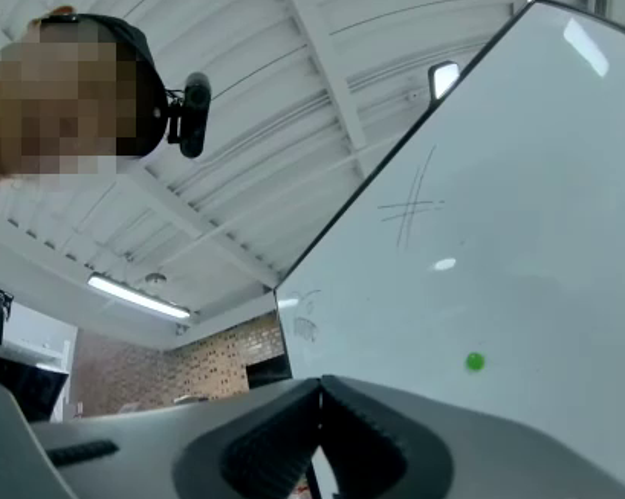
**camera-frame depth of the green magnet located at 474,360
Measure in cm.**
30.0

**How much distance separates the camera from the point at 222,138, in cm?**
152.7

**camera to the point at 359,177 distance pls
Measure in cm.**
209.8

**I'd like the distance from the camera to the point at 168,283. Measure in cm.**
262.4

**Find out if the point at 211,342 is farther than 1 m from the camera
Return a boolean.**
true

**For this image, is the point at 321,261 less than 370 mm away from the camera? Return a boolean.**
false

